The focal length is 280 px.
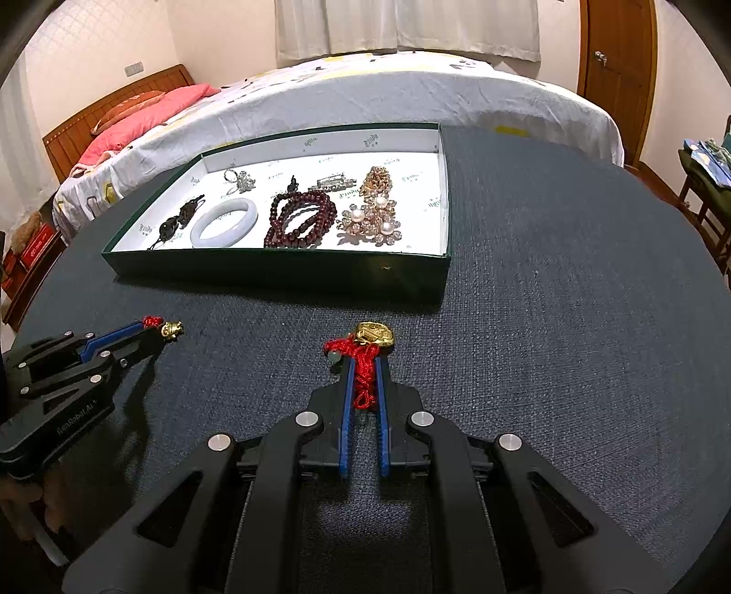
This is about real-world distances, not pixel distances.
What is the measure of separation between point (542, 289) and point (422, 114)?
0.402m

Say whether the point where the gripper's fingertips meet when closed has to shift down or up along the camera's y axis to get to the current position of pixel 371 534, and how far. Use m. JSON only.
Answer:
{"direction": "down", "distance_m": 0.060}

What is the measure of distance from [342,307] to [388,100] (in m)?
0.427

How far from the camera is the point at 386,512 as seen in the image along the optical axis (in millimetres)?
89

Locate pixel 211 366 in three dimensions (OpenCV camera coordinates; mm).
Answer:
(-90, 42, 143)

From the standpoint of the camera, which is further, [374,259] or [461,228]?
[461,228]

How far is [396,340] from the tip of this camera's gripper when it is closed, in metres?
0.024

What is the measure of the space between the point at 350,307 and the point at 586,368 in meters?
0.139

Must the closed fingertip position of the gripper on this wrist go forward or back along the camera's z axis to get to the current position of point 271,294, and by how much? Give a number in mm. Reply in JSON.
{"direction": "forward", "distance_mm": 42}

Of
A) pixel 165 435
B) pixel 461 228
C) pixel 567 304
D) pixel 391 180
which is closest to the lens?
pixel 165 435

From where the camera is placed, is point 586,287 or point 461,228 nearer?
point 586,287

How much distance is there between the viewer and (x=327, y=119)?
439mm

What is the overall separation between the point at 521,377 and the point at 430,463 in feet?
0.264

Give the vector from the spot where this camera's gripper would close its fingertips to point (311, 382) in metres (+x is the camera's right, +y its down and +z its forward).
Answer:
(-0.028, 0.006, 0.003)

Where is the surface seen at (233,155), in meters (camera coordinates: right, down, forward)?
(-0.177, -0.188, 0.316)

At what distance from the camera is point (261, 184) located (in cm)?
27.5

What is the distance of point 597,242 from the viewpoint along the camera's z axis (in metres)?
0.172

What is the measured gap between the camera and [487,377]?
0.122 m

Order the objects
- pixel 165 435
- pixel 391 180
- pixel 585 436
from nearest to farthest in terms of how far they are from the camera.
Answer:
pixel 585 436, pixel 165 435, pixel 391 180

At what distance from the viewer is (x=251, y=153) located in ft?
1.022

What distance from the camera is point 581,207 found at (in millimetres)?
205

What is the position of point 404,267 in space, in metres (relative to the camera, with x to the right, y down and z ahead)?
(0.019, -0.013, 0.135)

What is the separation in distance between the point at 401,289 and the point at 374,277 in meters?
0.016

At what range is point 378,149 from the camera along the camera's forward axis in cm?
28.3

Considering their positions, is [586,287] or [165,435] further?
[586,287]

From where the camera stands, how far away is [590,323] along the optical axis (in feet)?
0.424

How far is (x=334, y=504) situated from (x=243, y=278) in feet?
0.462
